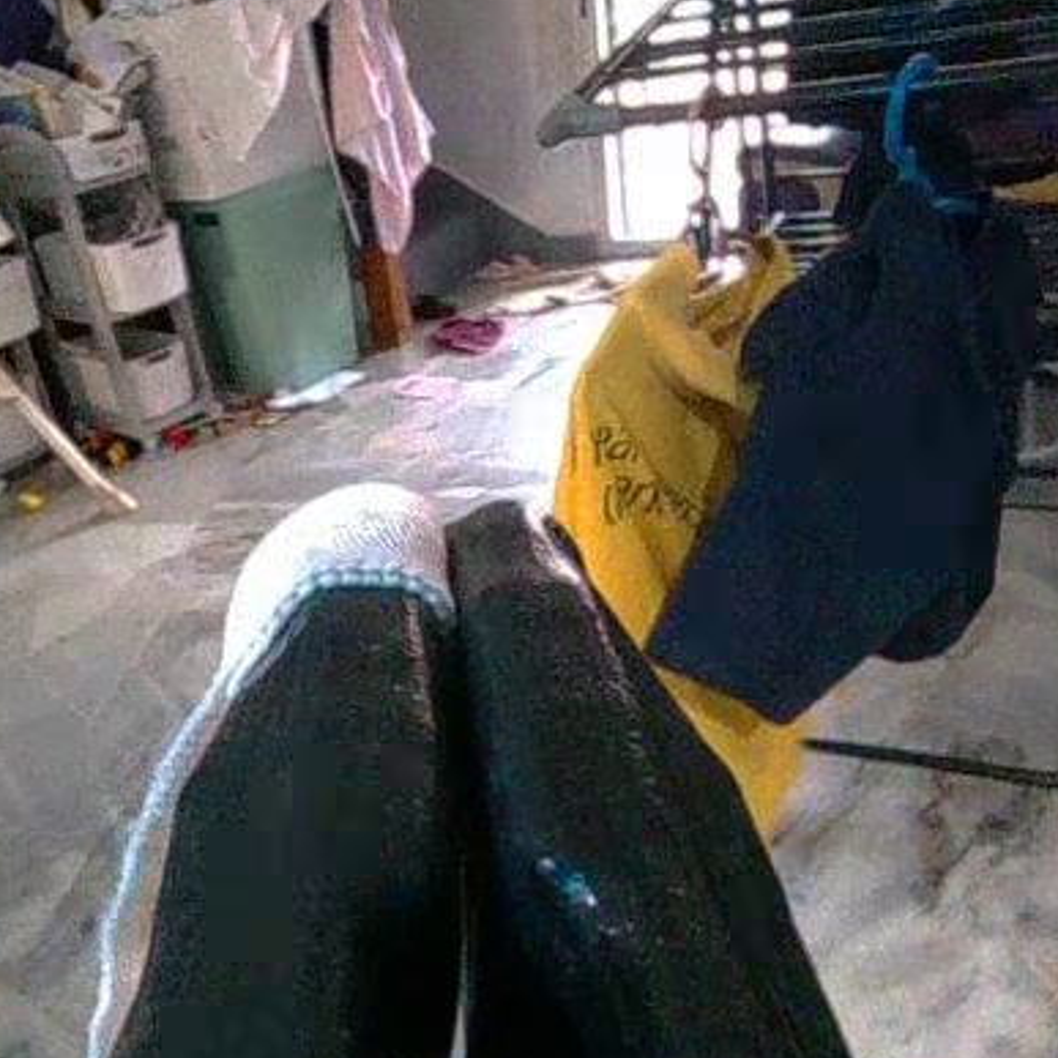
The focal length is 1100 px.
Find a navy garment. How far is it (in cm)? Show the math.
Position in the image: (911, 362)
Edges: (785, 720), (950, 216)
Span in the image = sqrt((950 - 785)^2 + (720 - 216)^2) = 530 px
True span ≈ 35.0 cm
Depth = focal length * true span / span in the image = 1100 * 35.0 / 530 = 72.6 cm
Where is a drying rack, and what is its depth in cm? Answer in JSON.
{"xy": [821, 20], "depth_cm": 91.7}
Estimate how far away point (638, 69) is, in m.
0.852
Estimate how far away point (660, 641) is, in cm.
74.2
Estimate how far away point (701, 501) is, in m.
0.756
